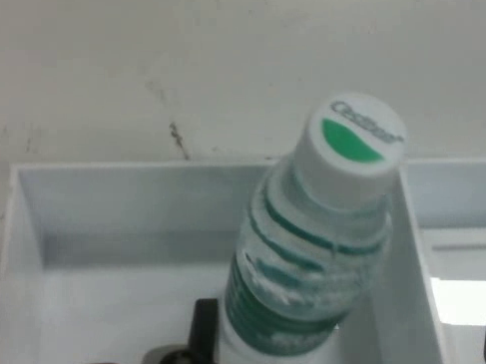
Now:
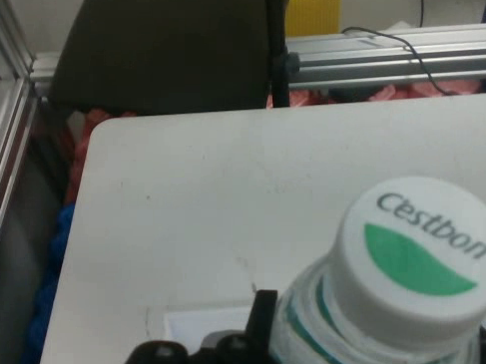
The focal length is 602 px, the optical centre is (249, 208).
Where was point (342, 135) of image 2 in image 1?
out of view
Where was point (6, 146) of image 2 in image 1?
out of view
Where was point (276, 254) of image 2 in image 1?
[207, 88]
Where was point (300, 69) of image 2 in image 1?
out of view
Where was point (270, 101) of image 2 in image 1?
out of view
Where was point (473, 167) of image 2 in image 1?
out of view
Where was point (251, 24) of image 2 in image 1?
out of view
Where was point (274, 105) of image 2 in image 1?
out of view
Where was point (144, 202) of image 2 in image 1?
out of view
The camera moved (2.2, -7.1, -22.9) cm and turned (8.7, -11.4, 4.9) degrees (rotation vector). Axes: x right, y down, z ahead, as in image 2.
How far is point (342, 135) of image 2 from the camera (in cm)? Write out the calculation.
In image 1: out of view, so can't triangulate
Depth by eye ≈ 75.4 cm
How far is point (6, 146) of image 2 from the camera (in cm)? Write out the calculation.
In image 1: out of view, so can't triangulate
Depth by eye ≈ 79.8 cm
